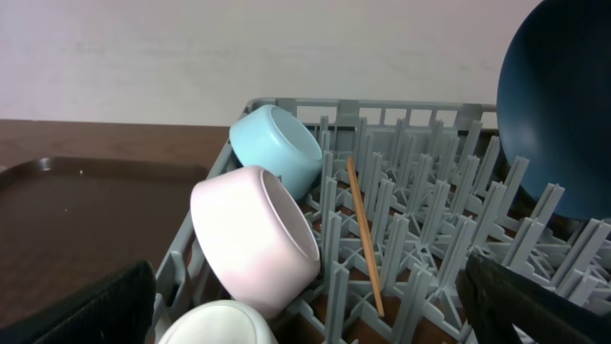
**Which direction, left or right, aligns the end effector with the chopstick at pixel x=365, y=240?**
Right.

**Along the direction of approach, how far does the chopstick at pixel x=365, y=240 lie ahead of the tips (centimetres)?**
Roughly 18.7 centimetres.

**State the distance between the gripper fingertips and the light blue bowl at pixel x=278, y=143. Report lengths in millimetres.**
Roughly 235 millimetres.

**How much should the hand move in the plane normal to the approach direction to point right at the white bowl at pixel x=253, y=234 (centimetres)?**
Left: 3.2 centimetres, then down: 4.7 centimetres.

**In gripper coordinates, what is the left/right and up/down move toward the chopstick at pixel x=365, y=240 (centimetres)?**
Right: 6.3 centimetres, then down: 12.5 centimetres.

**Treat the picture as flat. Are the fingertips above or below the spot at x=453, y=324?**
Above.

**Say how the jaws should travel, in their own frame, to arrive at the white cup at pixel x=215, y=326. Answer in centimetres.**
Left: 4.5 centimetres, then down: 6.7 centimetres, then forward: 3.8 centimetres.

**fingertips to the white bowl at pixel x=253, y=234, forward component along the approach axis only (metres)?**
Roughly 0.090 metres.

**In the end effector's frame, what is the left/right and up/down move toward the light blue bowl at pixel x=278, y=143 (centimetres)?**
Left: 2.7 centimetres, then down: 3.7 centimetres.

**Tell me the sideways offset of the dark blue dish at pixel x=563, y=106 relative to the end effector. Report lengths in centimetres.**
Right: 26.7 centimetres.

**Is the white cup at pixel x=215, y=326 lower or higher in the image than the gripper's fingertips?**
Lower.

